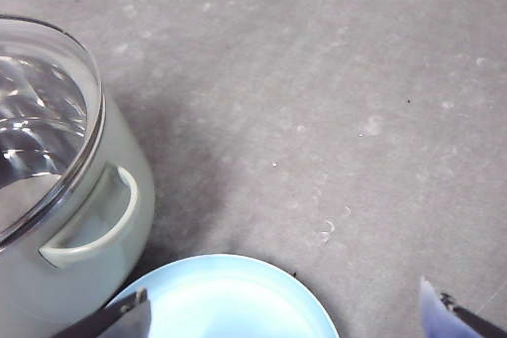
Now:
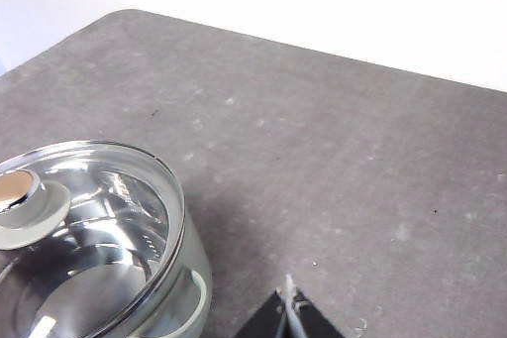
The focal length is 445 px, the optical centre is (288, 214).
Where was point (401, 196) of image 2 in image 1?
[370, 86]
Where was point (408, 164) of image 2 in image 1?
[378, 49]
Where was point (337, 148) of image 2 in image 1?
[296, 34]
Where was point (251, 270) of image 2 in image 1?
[201, 175]
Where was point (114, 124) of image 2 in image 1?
[29, 13]
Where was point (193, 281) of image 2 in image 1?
[122, 181]
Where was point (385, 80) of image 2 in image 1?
out of view
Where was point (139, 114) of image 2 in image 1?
[58, 0]
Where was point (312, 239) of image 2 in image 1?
[271, 138]
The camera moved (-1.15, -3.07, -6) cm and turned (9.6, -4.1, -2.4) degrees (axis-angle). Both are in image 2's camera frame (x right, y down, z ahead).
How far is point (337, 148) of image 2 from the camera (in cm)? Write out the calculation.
Same point in image 1: (296, 34)
Lens distortion: small
Without the rotation = (296, 34) rotated by (-9.6, 4.1, 2.4) degrees = (332, 117)
Disparity in y = 117 − 148 = -31 px
Pixels from centre = 117 − 214 = -97 px
Depth = (focal length × move down − pixels from centre × move ahead) ÷ disparity = (445 × (-3.07) − (-97) × (-6)) ÷ (-31) = (-1366.15 − 582) ÷ (-31) = -1948.15 ÷ (-31) = 62.8 cm
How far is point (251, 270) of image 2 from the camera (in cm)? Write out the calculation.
Same point in image 1: (201, 175)
Lens distortion: small
Without the rotation = (201, 175) rotated by (-9.6, 4.1, 2.4) degrees = (234, 247)
Disparity in y = 247 − 270 = -23 px
Pixels from centre = 247 − 214 = 33 px
Depth = (focal length × move down − pixels from centre × move ahead) ÷ disparity = (445 × (-3.07) − 33 × (-6)) ÷ (-23) = (-1366.15 − (-198)) ÷ (-23) = -1168.15 ÷ (-23) = 50.8 cm
